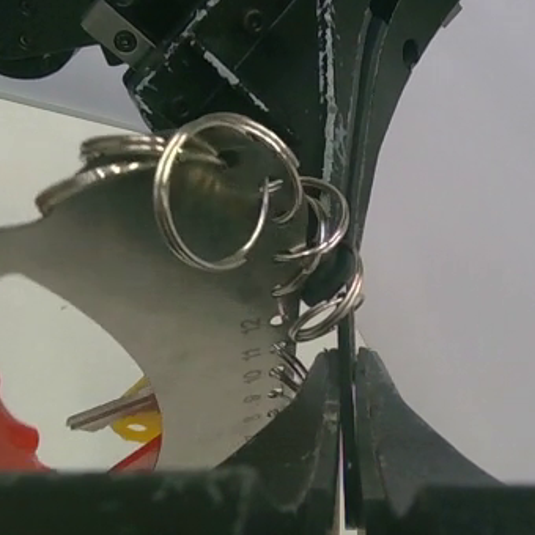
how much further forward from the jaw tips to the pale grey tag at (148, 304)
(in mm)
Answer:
7 millimetres
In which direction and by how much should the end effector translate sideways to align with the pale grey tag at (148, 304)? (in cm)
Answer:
Left: 4.6 centimetres
